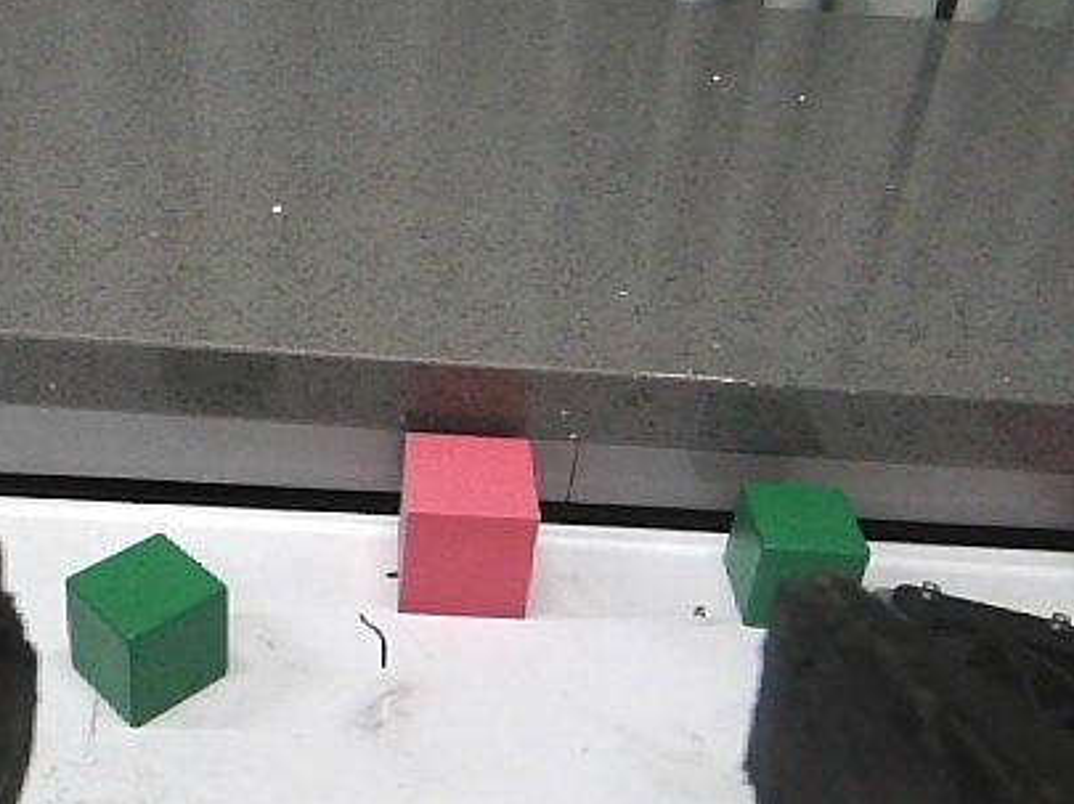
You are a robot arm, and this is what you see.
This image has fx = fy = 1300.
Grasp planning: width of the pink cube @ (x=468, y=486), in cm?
About 6 cm.

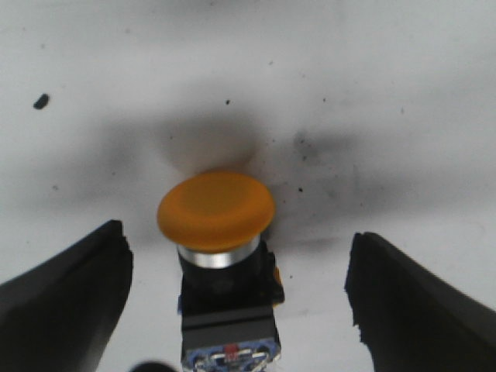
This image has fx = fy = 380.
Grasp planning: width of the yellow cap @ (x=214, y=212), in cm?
About 4 cm.

